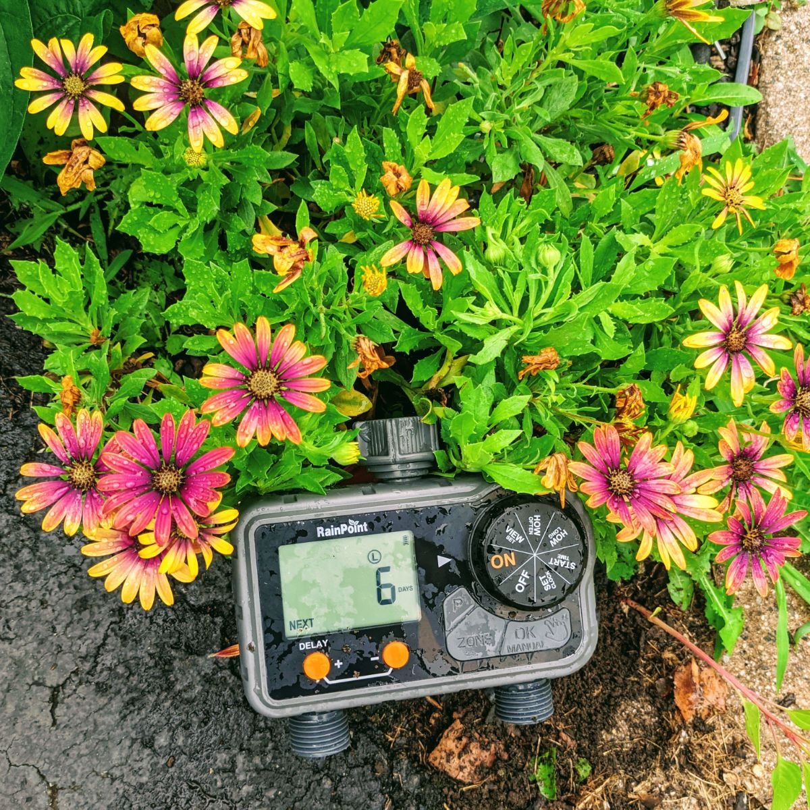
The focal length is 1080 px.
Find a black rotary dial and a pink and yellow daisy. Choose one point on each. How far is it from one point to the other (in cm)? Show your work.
Black rotary dial: pixel (531, 554), depth ≈ 48.3 cm
Pink and yellow daisy: pixel (163, 477), depth ≈ 43.0 cm
Offset in the image plane ≈ 15.7 cm
Depth offset = 48.3 − 43.0 = 5.3 cm
Straight-line distance = √(offset in the image plane² + depth offset²) = √(15.7² + 5.3²) = 16.6 cm
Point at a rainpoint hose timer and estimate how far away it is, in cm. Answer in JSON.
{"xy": [409, 592], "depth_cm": 49.2}
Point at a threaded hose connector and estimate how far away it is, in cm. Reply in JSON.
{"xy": [319, 733], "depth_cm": 50.0}
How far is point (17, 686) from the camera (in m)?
0.554
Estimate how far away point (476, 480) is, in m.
0.496
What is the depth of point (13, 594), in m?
0.555
